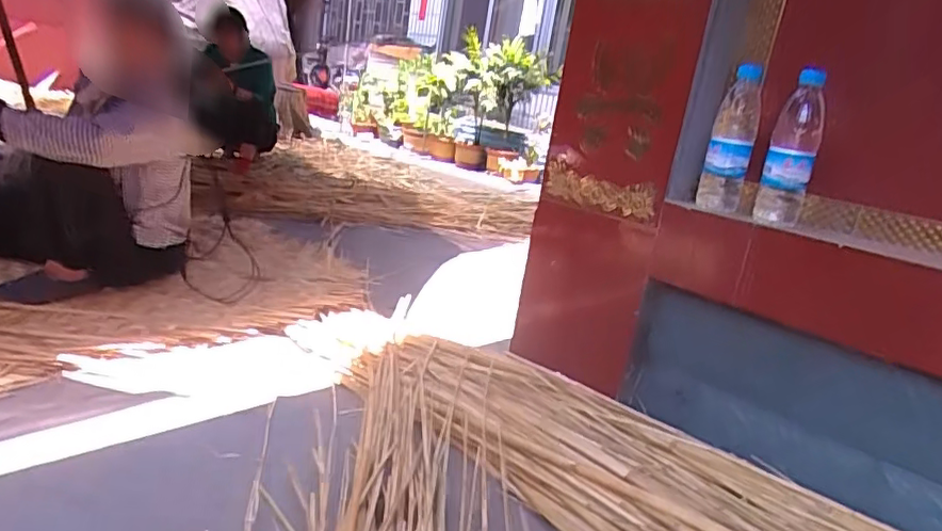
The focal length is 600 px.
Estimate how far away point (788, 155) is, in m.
0.832
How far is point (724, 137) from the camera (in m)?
0.888
